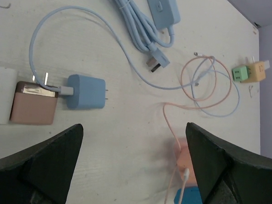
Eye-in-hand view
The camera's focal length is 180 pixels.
- right of the claw: the power strip at x=162, y=2? (Y/N)
- Y
- How far does the charger at x=87, y=92 sit to either side of the jaws? Answer in cm.
- Roughly 6 centimetres to the left for the charger at x=87, y=92.
- If we only count the gripper's forward direction, how far is the charger at x=87, y=92 from the fingertips? Answer in cm.
- 7 centimetres forward.
- Based on this wrist cam shot, is the adapter at x=34, y=105 left of where the TCP is now? (Y/N)
- Y
- Would the hand remain short of the power strip at x=162, y=2 following a 10 centimetres forward move along its axis? (Y/N)
- Y
